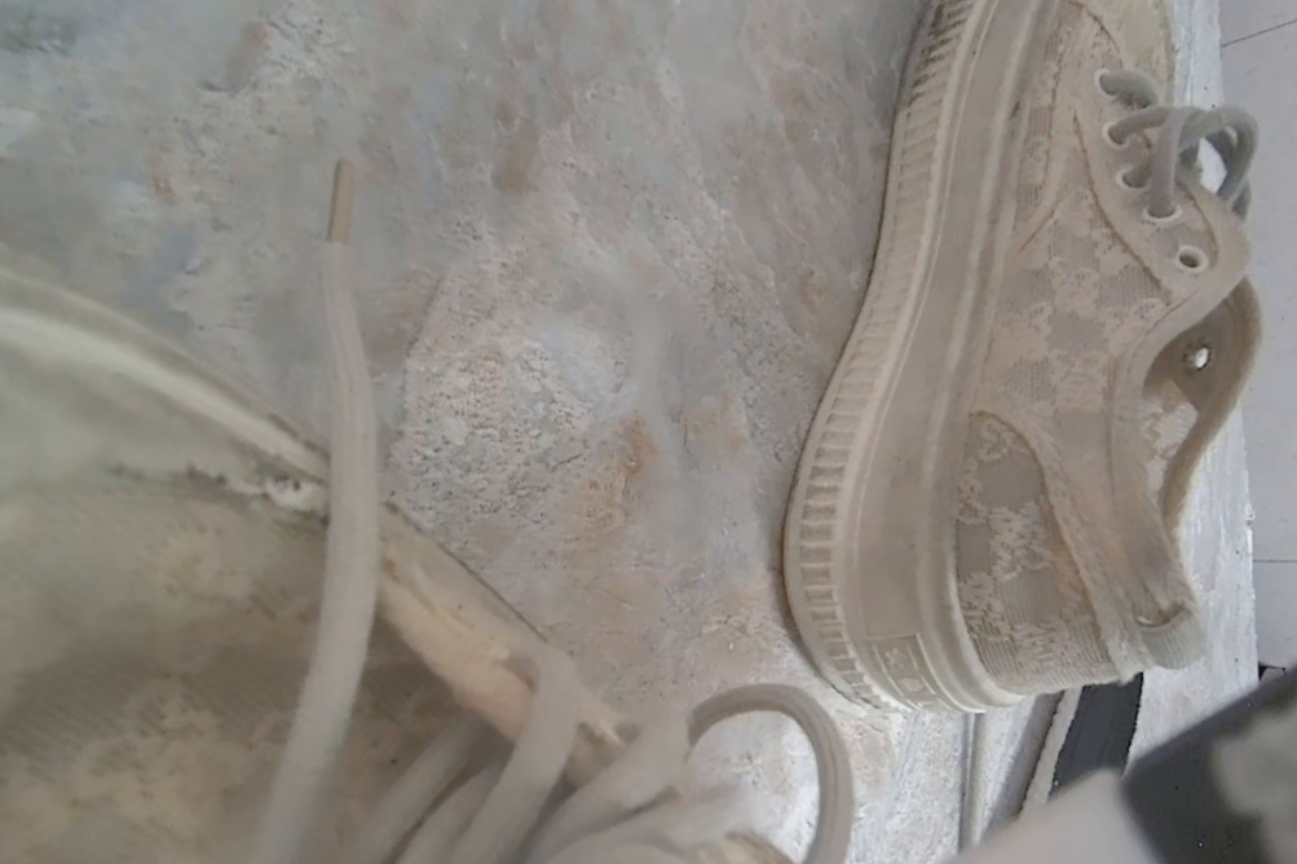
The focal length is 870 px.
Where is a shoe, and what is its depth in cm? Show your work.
Position in the image: (1058, 326)
Edge pixels: (872, 278), (1256, 347)
Apparent size = sqrt((1256 - 872)**2 + (347 - 278)**2) = 390 px
True size ~ 10.2 cm
Distance from the camera = focal length * true size / apparent size = 870 * 10.2 / 390 = 22.8 cm
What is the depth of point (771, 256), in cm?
21.6
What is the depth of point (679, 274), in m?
0.19
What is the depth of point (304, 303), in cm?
13.7
